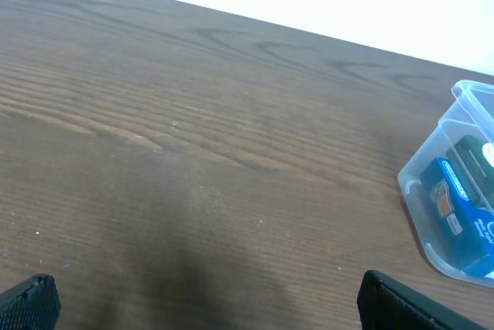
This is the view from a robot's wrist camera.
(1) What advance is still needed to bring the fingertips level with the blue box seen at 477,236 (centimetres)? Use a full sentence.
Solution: The forward offset of the blue box seen at 477,236 from the gripper's fingertips along the gripper's axis is 10.3 cm.
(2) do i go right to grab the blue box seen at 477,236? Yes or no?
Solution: Yes
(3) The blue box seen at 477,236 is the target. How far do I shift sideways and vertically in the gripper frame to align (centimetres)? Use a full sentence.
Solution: Aligning the claw with the blue box seen at 477,236 in the tool frame takes 18.8 cm to the right and 5.8 cm down.
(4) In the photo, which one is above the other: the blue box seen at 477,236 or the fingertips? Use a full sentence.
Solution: In the photo, the blue box seen at 477,236 is above the fingertips.
